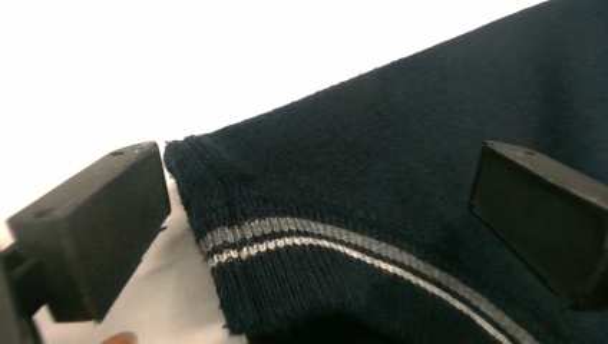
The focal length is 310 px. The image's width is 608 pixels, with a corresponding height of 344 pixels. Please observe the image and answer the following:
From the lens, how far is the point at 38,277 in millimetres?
57

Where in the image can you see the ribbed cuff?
(237, 237)

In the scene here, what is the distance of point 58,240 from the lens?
0.185 ft

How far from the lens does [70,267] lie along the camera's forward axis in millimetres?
58
